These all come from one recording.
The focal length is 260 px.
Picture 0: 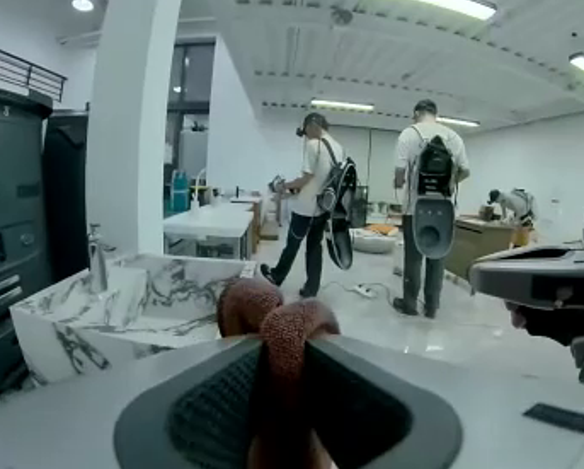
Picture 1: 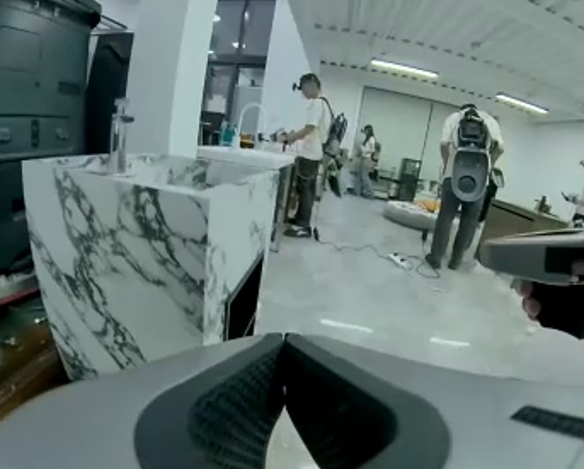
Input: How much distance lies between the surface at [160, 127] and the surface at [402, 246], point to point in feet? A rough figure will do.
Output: Approx. 9 ft.
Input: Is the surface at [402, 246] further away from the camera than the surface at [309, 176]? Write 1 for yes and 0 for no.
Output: 1
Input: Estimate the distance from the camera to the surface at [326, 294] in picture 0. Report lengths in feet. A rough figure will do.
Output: Approx. 8 ft.
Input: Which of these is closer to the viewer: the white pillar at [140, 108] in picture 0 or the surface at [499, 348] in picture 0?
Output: The white pillar at [140, 108] in picture 0.
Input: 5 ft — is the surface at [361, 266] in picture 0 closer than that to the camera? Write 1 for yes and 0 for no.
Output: 0
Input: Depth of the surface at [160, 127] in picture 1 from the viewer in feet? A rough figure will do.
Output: Approx. 3 ft.
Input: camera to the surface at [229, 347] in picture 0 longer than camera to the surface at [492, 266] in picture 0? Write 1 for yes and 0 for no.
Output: 0
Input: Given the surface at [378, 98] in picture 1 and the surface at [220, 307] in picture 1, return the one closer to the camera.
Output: The surface at [220, 307] in picture 1.
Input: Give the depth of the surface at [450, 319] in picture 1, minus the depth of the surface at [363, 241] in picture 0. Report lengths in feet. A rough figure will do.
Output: -8 ft.
